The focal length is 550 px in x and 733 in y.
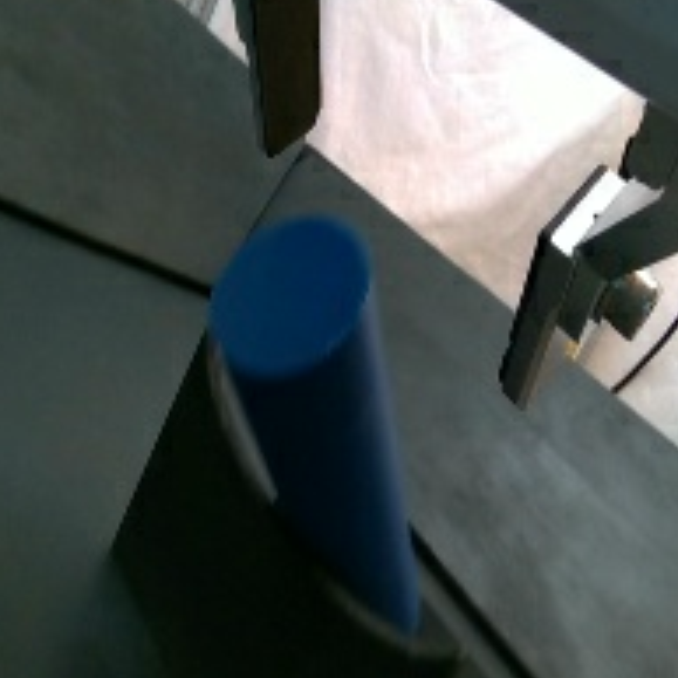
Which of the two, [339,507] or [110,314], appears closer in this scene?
[339,507]

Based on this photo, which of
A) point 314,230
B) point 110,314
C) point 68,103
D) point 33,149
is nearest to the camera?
point 314,230

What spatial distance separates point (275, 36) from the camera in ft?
0.436

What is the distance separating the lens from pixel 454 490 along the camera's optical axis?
0.401 meters

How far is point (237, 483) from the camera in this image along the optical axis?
180 millimetres

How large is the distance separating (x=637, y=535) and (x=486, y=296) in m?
0.204

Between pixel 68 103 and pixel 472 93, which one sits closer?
pixel 68 103

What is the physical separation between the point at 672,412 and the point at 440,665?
0.468m

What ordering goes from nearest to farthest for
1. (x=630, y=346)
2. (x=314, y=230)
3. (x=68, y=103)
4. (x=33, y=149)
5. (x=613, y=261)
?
(x=613, y=261) < (x=314, y=230) < (x=33, y=149) < (x=68, y=103) < (x=630, y=346)

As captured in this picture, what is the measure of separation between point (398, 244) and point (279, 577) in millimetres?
420

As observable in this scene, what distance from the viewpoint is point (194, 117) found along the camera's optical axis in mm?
529

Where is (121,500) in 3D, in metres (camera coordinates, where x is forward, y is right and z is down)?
(0.234, -0.092, 0.051)

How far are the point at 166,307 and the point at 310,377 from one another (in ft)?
1.145

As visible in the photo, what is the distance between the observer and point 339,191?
61.3 centimetres

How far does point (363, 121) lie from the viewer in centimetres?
74.4

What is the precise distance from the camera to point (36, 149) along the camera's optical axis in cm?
39.7

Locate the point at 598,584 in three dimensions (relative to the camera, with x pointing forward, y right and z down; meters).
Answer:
(0.357, 0.173, 0.123)

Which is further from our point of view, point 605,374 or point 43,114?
point 605,374

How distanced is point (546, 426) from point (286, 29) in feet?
1.183

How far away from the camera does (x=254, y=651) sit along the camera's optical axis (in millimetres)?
168

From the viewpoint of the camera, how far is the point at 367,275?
0.131 meters

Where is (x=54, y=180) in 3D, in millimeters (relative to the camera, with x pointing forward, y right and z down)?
(406, -207, -86)

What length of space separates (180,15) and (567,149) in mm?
409
